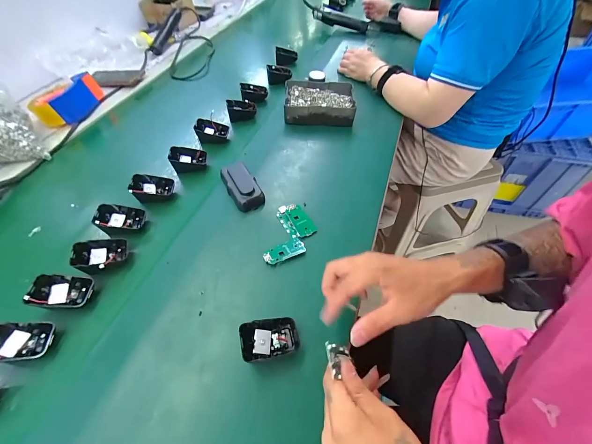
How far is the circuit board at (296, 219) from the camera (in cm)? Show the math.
Opposite edges: (283, 205), (305, 237)
Physical size ≈ 6.6 cm
Apparent size = √((305 - 283)² + (237 - 205)²) = 39 px
Focal length ≈ 270 px
Depth = focal length × physical size / apparent size = 270 × 6.6 / 39 = 45.7 cm
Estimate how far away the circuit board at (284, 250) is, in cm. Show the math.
Opposite edges: (264, 260), (304, 243)
Physical size ≈ 6.7 cm
Apparent size = √((304 - 264)² + (260 - 243)²) = 43 px
Depth = focal length × physical size / apparent size = 270 × 6.7 / 43 = 42.1 cm
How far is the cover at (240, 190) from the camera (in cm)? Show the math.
Opposite edges: (229, 164), (255, 209)
Physical size ≈ 9.2 cm
Apparent size = √((255 - 229)² + (209 - 164)²) = 52 px
Depth = focal length × physical size / apparent size = 270 × 9.2 / 52 = 47.8 cm
